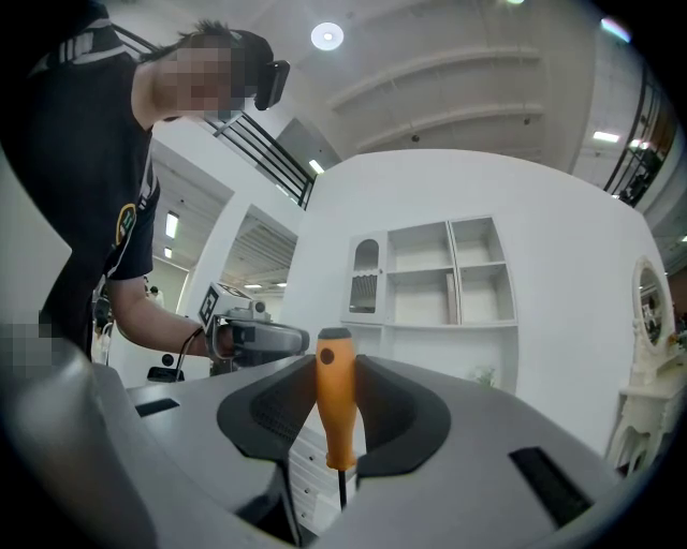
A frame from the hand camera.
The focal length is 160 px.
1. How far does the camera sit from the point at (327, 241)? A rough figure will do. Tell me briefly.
The point at (327, 241) sits 1.8m from the camera.
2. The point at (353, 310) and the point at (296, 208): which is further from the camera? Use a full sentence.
Given the point at (353, 310) and the point at (296, 208), the farther one from the lens is the point at (296, 208).
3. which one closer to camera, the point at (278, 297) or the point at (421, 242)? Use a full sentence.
In the depth comparison of the point at (278, 297) and the point at (421, 242), the closer one is the point at (421, 242).
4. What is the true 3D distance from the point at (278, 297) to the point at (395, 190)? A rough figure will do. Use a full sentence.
The direct distance between the point at (278, 297) and the point at (395, 190) works out to 4.7m.
